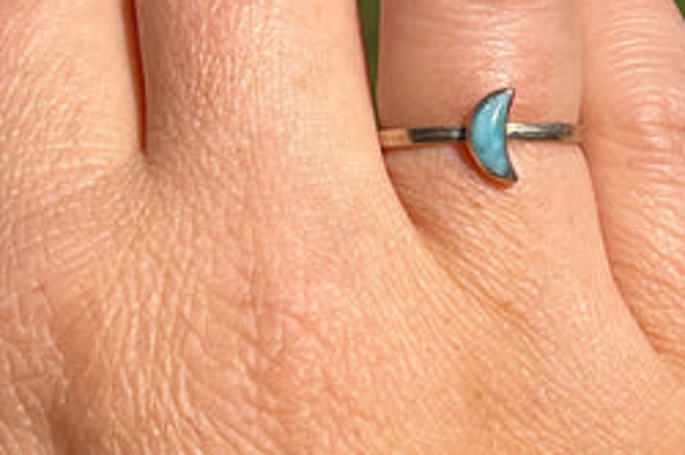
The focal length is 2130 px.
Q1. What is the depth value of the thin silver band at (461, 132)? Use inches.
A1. 7.7

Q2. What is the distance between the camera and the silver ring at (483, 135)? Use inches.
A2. 7.6

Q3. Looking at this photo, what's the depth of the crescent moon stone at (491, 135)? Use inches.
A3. 7.6

